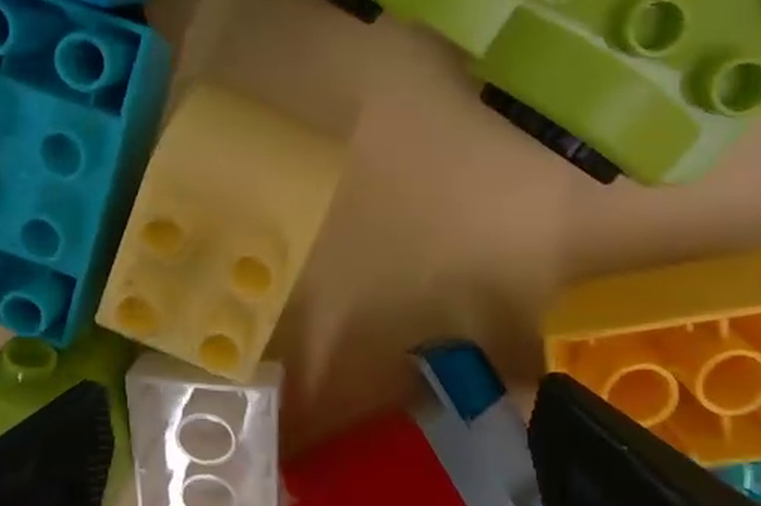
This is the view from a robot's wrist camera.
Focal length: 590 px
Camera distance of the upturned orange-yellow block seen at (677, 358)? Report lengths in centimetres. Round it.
Seen from the camera, the upturned orange-yellow block seen at (677, 358) lies at a depth of 11 cm.
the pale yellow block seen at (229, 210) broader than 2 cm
Yes.
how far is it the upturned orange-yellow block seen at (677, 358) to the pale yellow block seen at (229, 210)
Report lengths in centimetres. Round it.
distance from the upturned orange-yellow block seen at (677, 358) to the pale yellow block seen at (229, 210) is roughly 9 cm
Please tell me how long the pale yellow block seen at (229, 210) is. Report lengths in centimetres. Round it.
The longest side of the pale yellow block seen at (229, 210) is approximately 5 cm.
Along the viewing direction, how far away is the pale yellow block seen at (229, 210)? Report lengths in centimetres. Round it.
Looking through the camera, the pale yellow block seen at (229, 210) is about 11 cm away.
